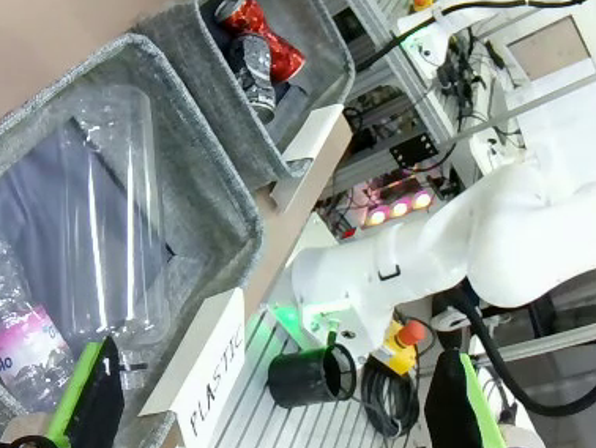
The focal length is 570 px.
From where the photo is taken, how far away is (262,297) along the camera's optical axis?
66.3 centimetres

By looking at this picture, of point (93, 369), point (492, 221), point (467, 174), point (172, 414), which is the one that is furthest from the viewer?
point (467, 174)

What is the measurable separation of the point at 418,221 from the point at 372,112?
934 mm

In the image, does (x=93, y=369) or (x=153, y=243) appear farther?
(x=153, y=243)

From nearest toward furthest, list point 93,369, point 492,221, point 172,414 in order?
point 93,369
point 172,414
point 492,221

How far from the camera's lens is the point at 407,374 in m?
0.972

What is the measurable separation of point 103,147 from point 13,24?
15.7 centimetres

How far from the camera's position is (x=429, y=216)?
2.488 feet

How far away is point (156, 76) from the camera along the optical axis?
43.6 cm

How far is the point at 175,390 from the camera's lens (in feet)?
1.296

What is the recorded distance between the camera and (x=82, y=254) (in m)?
0.443

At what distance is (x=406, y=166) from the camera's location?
163.5cm

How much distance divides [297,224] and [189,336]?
29.6 centimetres

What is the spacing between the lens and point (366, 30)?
1344mm

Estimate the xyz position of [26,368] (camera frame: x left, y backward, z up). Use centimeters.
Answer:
(18.8, -36.0, -10.2)

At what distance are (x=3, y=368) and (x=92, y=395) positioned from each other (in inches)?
11.05

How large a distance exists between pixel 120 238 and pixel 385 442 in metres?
0.672

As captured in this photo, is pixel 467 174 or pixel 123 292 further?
pixel 467 174

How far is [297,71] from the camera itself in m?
0.676

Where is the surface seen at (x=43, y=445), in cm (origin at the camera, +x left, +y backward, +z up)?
(4.7, -9.5, -4.2)

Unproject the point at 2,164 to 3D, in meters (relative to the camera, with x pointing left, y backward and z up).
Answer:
(0.219, -0.386, 0.045)

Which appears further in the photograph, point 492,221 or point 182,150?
point 492,221

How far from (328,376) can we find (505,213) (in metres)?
0.313
